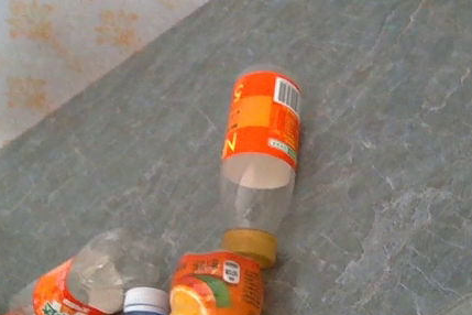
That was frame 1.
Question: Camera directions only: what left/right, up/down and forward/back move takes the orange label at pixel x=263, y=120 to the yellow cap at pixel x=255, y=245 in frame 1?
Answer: Left by 0.005 metres, down by 0.091 metres, back by 0.026 metres

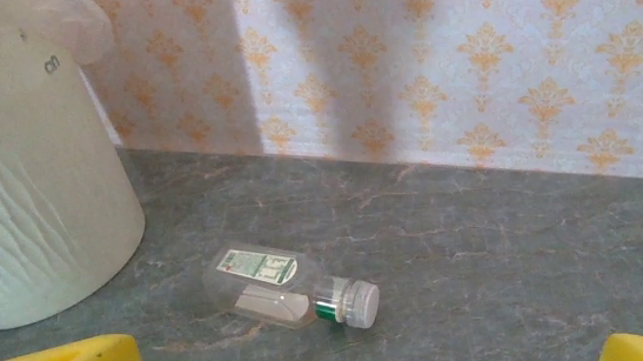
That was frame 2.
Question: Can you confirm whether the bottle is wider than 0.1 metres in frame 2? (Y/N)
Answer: N

